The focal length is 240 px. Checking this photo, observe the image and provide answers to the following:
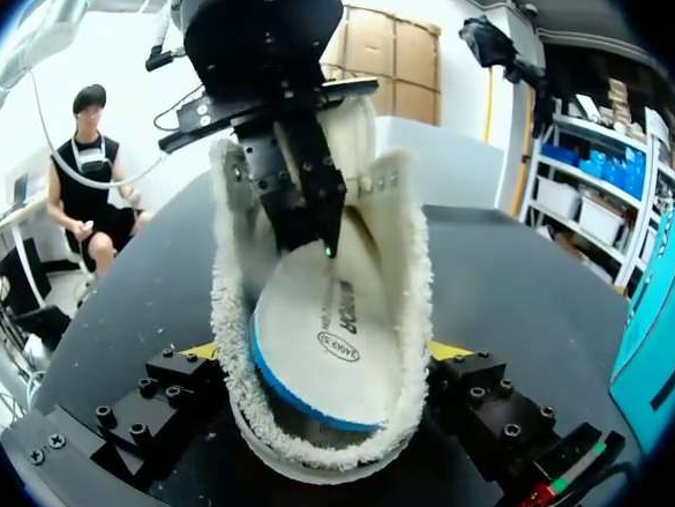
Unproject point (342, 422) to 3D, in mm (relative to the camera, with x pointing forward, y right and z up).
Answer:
(60, 2, -50)

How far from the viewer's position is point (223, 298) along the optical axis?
7.7 cm

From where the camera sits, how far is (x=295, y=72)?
0.338ft

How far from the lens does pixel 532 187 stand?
155.2cm

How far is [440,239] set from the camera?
28.2cm

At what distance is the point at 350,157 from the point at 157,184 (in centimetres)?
174.7

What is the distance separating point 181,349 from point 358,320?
10.2cm

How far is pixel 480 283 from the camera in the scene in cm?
19.9

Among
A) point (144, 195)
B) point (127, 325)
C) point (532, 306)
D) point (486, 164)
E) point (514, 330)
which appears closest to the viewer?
point (127, 325)

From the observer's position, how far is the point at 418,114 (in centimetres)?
141.2

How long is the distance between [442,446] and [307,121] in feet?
0.569

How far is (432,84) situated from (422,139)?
4.973 ft

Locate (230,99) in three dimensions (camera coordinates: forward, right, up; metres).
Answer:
(0.099, -0.055, 0.080)

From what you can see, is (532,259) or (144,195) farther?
(144,195)

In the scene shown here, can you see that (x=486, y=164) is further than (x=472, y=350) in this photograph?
Yes

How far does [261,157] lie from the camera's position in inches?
4.74

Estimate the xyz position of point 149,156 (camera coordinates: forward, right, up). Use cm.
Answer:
(118.4, -125.5, 65.8)

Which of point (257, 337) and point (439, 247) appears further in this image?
point (439, 247)

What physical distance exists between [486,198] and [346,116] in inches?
17.35

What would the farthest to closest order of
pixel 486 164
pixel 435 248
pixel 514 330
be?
pixel 486 164 > pixel 435 248 > pixel 514 330

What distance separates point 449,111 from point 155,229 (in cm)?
196.5

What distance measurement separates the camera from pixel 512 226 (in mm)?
376

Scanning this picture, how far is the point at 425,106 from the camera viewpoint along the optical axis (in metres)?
1.400
